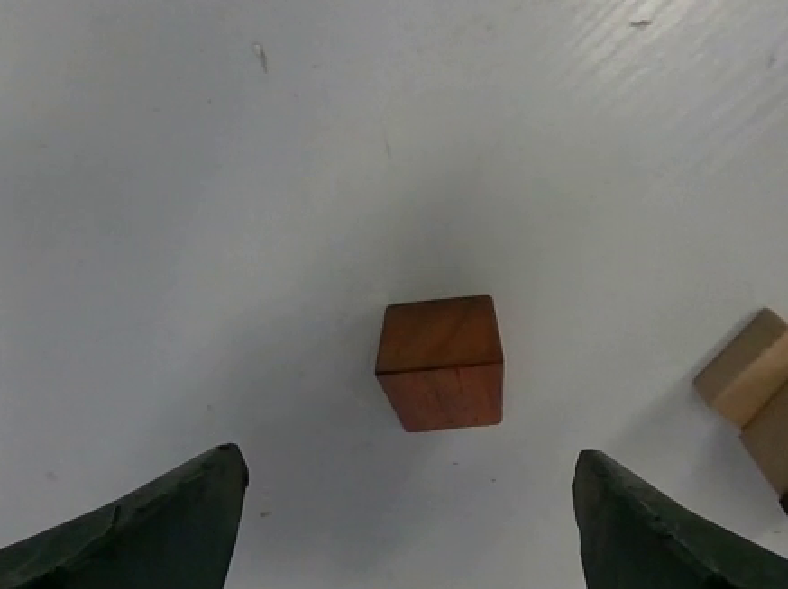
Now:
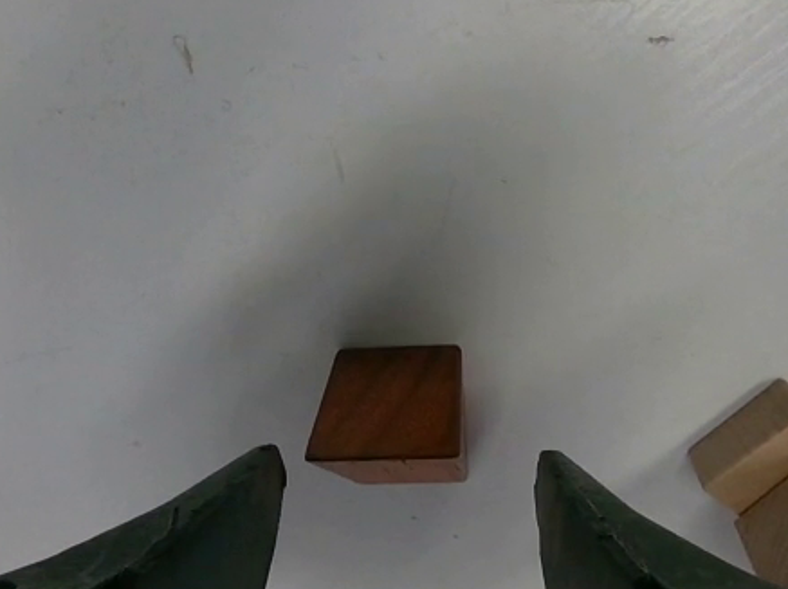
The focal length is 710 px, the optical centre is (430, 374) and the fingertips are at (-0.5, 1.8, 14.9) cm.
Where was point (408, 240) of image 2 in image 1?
[445, 206]
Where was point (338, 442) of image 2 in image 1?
[401, 359]
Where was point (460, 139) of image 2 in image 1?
[485, 116]
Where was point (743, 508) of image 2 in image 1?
[745, 423]
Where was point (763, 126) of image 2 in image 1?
[728, 90]
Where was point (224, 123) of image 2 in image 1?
[295, 112]
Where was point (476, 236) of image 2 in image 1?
[502, 199]
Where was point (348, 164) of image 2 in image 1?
[394, 142]
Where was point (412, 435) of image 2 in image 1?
[462, 352]
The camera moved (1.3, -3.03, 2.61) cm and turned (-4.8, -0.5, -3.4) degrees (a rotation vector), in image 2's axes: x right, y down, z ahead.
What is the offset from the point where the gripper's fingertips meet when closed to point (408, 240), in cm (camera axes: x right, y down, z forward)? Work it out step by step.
Match in image 1: (445, 206)
Lens distortion: small
Corrected for the turn = (445, 206) rotated by (4.8, 0.5, 3.4) degrees = (464, 143)
Shift in y = 143 - 240 = -97 px
Pixels from centre = 143 - 374 = -231 px
Depth = (focal length * move down - pixels from centre * move ahead) / shift = (710 * (-3.03) - (-231) * 2.61) / (-97) = (-2151.3 - (-602.91)) / (-97) = -1548.39 / (-97) = 16.0 cm
Right of the camera = (x - centre x) * depth / focal length = (408 - 430) * 16.0 / 710 = -0.5 cm
Down from the camera = (y - centre y) * depth / focal length = (240 - 374) * 16.0 / 710 = -3.0 cm
From the fingertips = (right, down, depth) - fingertips = (-0.5, -3.0, 16.0) - (-0.5, 1.8, 14.9) = (0.0, -4.8, 1.1) cm
Would the fingertips close on that exact spot? no
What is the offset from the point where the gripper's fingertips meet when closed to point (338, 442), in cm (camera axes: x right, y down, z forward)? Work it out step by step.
Match in image 1: (401, 359)
Lens distortion: small
Corrected for the turn = (401, 359) rotated by (4.8, 0.5, 3.4) degrees = (410, 298)
Shift in y = 298 - 442 = -144 px
Pixels from centre = 298 - 374 = -76 px
Depth = (focal length * move down - pixels from centre * move ahead) / shift = (710 * (-3.03) - (-76) * 2.61) / (-144) = (-2151.3 - (-198.36)) / (-144) = -1952.94 / (-144) = 13.6 cm
Right of the camera = (x - centre x) * depth / focal length = (338 - 430) * 13.6 / 710 = -1.8 cm
Down from the camera = (y - centre y) * depth / focal length = (442 - 374) * 13.6 / 710 = 1.3 cm
From the fingertips = (right, down, depth) - fingertips = (-1.8, 1.3, 13.6) - (-0.5, 1.8, 14.9) = (-1.3, -0.5, -1.3) cm
Would the fingertips close on that exact spot? maybe
